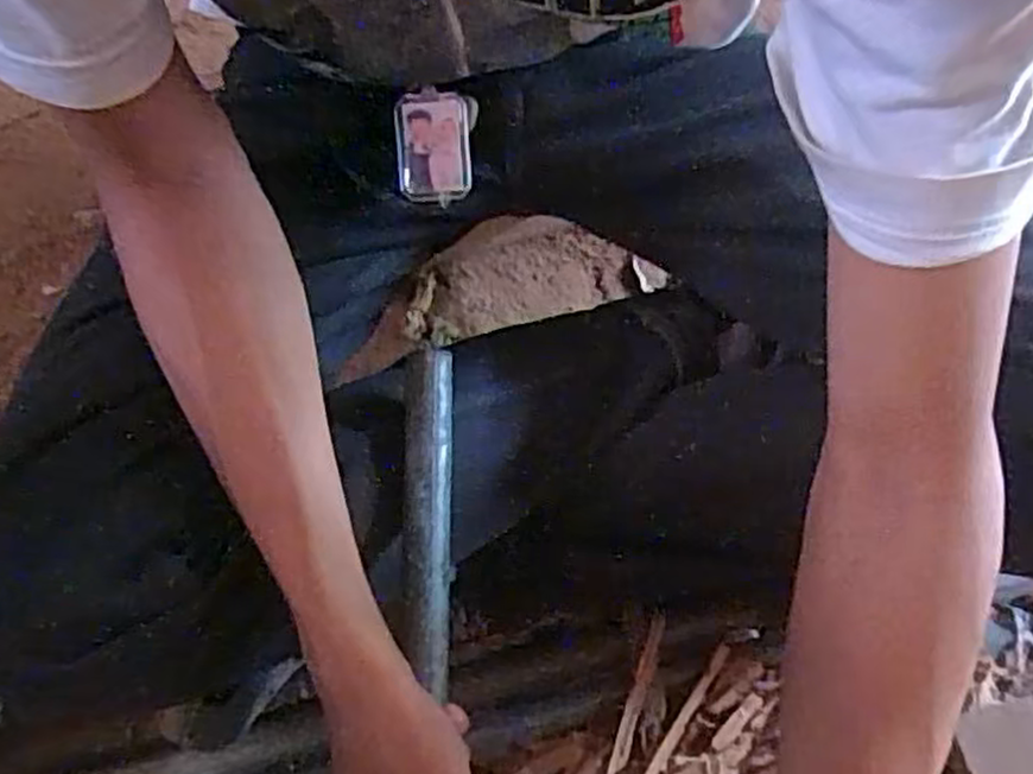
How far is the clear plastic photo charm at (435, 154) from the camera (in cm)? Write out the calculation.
Edge pixels: (434, 89), (434, 204)
Real size ≈ 6.4 cm
Size in pixels = 204 − 89 = 115 px
Focal length ≈ 860 px
Depth = focal length × real size ÷ size in pixels = 860 × 6.4 ÷ 115 = 47.9 cm
